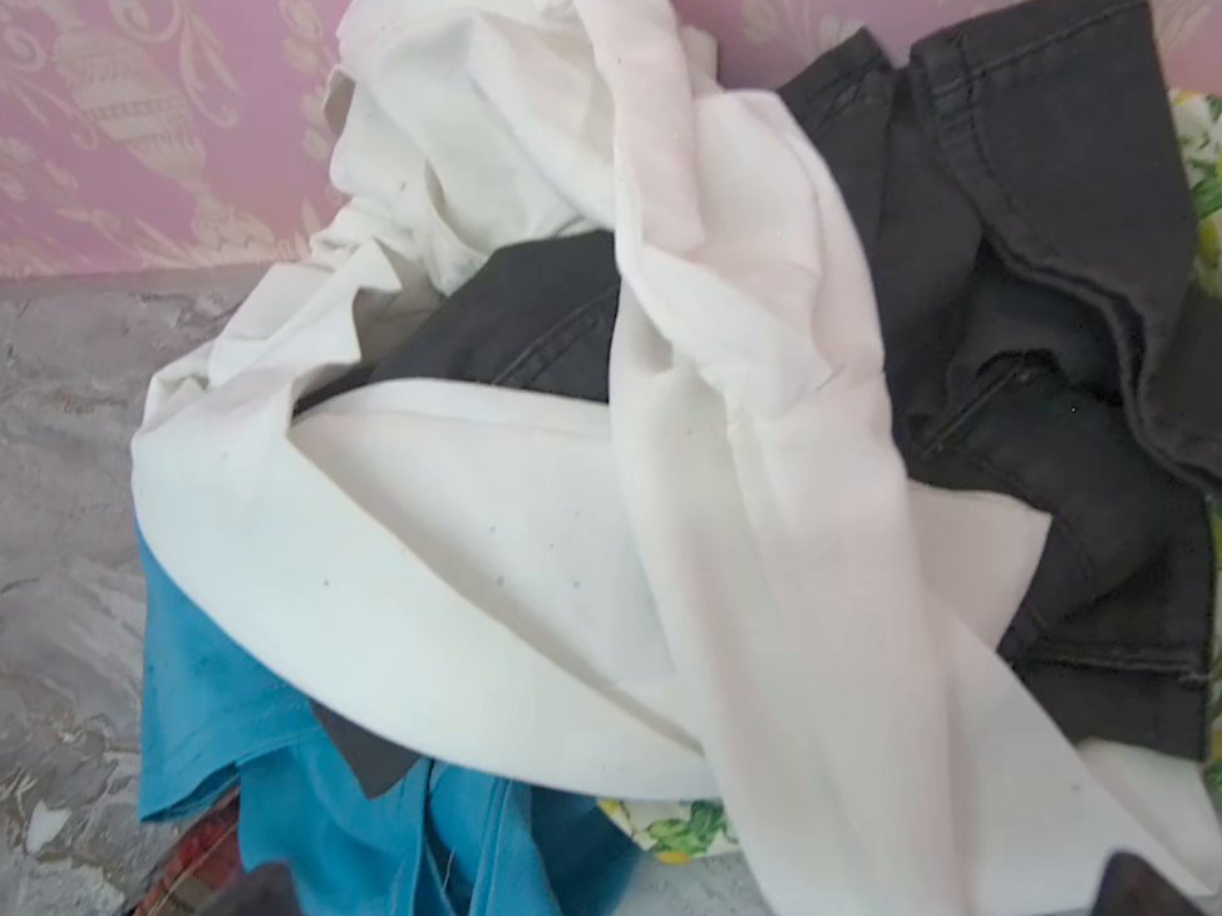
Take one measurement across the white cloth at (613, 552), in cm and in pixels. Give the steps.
Actual size ≈ 17.1 cm
Edge pixels: (364, 724), (881, 369)
Size in pixels = sqrt((881 - 364)^2 + (724 - 369)^2) = 627 px
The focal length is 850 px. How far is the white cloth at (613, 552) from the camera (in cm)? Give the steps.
Distance from the camera = focal length * actual size / size in pixels = 850 * 17.1 / 627 = 23.2 cm
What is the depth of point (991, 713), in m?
0.215
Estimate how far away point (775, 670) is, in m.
0.224
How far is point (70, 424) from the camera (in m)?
0.524
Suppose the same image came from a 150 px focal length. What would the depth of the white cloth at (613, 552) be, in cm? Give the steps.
Distance from the camera = focal length * actual size / size in pixels = 150 * 17.1 / 627 = 4.1 cm
